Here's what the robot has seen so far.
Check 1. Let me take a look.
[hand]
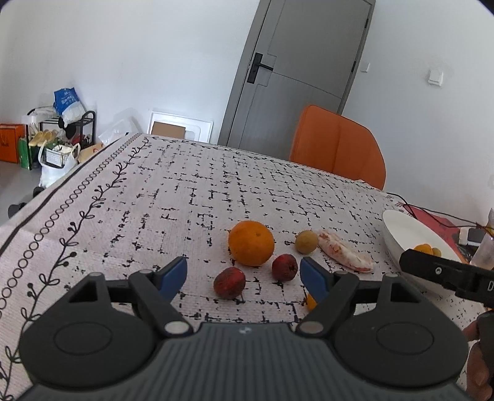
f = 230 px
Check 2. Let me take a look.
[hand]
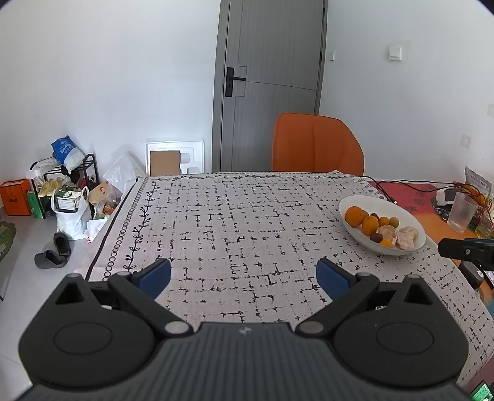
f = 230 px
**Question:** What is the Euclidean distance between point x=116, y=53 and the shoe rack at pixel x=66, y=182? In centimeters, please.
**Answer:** 110.3 cm

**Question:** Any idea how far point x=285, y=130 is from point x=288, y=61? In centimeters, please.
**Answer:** 112.6 cm

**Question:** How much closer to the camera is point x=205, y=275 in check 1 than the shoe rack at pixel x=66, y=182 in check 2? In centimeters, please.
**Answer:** 128.1 cm

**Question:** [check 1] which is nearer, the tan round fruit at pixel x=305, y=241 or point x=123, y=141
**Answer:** the tan round fruit at pixel x=305, y=241

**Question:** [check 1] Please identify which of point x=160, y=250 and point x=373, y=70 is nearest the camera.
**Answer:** point x=160, y=250

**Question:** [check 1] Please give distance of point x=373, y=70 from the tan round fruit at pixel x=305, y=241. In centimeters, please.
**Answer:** 168.1 cm

